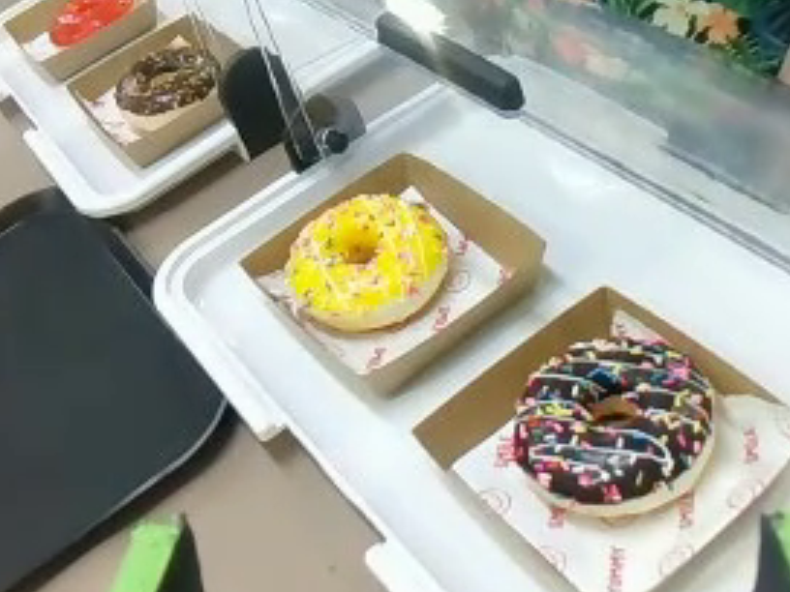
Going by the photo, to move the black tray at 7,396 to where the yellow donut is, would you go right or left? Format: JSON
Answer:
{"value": "right"}
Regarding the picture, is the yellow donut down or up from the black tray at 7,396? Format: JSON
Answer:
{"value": "up"}
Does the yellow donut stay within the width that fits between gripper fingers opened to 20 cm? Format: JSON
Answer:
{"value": true}
